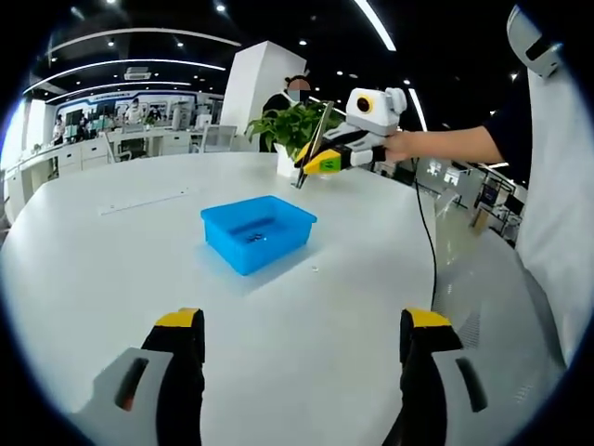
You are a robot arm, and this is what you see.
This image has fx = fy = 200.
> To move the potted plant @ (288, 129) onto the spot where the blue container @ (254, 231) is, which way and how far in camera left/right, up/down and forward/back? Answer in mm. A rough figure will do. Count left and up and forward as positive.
(40, -355, -293)
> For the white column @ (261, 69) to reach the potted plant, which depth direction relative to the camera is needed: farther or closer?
closer
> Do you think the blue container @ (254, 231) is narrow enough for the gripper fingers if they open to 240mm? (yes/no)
yes
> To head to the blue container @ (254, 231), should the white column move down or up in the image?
down
